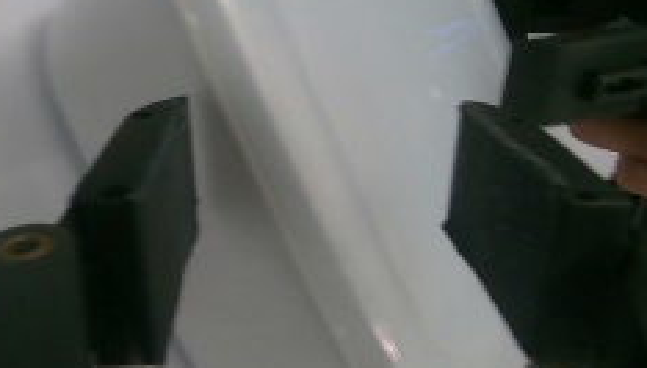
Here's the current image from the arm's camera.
How far away does pixel [1, 131] sit from the point where this was shot?
a: 22.9 centimetres
b: 12.2 centimetres
c: 3.5 centimetres
d: 6.5 centimetres
Answer: b
Checking: how far is pixel [369, 17] from pixel [158, 327]?
a: 3.9 centimetres
b: 7.6 centimetres
Answer: b
What distance separates pixel [1, 131] from pixel [554, 225]?
a: 10.8 centimetres
b: 21.5 centimetres
Answer: a
